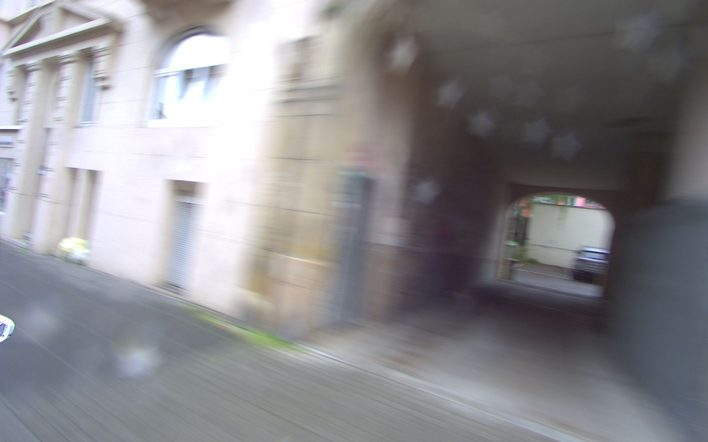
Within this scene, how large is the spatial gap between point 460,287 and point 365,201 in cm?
606

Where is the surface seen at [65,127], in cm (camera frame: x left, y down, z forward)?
(660, -227, 828)

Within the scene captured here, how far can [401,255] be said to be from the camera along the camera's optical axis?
6.28m

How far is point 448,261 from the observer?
8.86m

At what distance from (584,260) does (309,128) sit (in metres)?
20.1

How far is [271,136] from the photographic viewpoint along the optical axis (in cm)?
479

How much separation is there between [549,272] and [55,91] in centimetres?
2355

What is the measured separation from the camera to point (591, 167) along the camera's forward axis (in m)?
10.8

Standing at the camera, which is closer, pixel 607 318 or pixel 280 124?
pixel 280 124

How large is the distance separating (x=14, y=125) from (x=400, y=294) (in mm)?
11830

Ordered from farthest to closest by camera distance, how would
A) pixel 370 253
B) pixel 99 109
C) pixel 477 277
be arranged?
pixel 477 277, pixel 99 109, pixel 370 253

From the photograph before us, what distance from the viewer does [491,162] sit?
11527mm

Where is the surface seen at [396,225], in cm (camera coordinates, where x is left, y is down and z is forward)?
(-64, -8, 566)

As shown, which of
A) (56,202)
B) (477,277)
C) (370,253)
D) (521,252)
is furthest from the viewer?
(521,252)

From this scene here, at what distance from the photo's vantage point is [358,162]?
5084 mm

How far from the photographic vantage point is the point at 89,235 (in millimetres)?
8091

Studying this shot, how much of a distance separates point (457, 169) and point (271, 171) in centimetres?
521

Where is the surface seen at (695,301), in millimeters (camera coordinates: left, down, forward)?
(-3061, 614, 3277)

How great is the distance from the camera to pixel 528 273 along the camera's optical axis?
20.3m

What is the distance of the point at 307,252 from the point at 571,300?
1079cm

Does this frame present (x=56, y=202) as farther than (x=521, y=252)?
No

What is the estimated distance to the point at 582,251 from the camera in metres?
24.4
